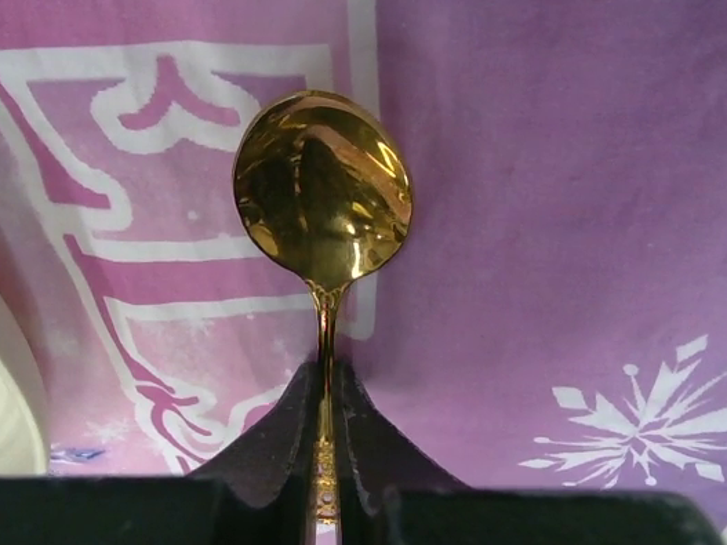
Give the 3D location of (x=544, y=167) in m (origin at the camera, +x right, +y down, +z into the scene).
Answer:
(0.035, -0.020, 0.106)

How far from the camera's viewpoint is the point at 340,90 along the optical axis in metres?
0.098

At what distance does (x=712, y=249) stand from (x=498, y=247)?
4.4 cm

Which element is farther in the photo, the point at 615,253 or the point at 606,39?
the point at 615,253

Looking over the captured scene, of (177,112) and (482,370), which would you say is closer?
(177,112)

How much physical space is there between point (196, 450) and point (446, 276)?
0.109m

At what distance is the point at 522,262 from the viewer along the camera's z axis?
0.120 metres

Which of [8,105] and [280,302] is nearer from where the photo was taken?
[8,105]

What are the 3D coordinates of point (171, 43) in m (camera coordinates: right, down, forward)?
(-0.033, -0.040, 0.094)

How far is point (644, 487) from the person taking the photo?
0.577 feet

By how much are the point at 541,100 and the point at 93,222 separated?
0.096 metres

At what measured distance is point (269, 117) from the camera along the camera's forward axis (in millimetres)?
97

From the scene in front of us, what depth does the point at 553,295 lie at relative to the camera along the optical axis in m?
0.126

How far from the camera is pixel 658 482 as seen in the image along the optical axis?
0.174 m

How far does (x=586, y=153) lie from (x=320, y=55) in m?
0.052

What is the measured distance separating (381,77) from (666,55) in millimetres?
48

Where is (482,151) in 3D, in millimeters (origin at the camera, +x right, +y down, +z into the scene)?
(22, -23, 104)

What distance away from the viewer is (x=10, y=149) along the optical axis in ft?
0.353

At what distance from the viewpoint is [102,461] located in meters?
0.184

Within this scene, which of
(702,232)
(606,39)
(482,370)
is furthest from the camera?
(482,370)

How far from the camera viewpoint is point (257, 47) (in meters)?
0.094

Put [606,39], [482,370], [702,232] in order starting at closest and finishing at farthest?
[606,39] < [702,232] < [482,370]

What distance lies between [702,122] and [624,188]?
0.054 ft
